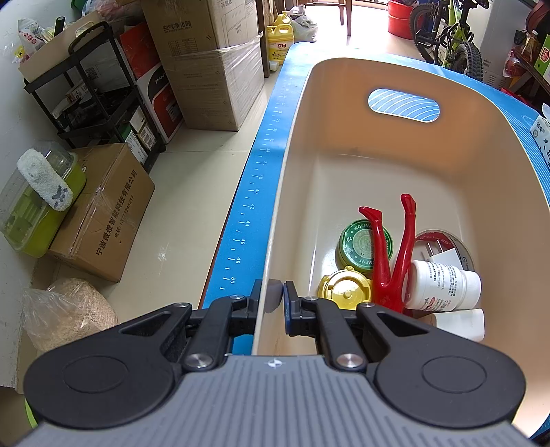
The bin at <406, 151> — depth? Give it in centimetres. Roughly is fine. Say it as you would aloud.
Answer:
Twenty-six centimetres.
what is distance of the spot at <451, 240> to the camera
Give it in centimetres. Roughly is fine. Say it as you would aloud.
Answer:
Twenty centimetres.
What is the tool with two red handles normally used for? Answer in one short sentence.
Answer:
It looks like a pair of pliers or cutters, normally used for gripping or cutting things.
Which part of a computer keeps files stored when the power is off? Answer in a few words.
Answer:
The hard drive or SSD
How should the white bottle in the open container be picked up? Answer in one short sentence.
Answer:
Grip it gently around its body and lift it without squeezing hard.
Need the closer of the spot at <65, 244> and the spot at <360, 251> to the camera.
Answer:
The spot at <360, 251>.
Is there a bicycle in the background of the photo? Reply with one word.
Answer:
Yes
